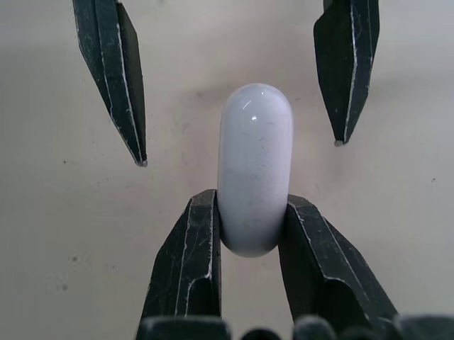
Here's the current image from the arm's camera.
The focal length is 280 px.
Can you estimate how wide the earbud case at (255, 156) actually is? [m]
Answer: 0.02 m
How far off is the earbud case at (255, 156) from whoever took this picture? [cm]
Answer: 7 cm
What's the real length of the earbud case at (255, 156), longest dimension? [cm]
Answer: 5 cm
